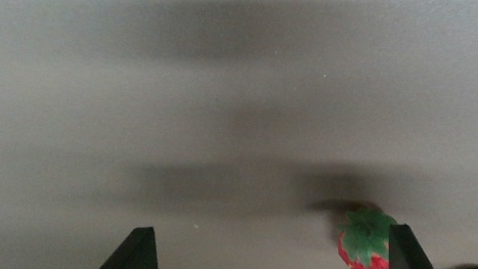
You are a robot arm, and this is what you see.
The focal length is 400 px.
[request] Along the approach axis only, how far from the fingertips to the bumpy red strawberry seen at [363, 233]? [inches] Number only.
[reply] 1.2
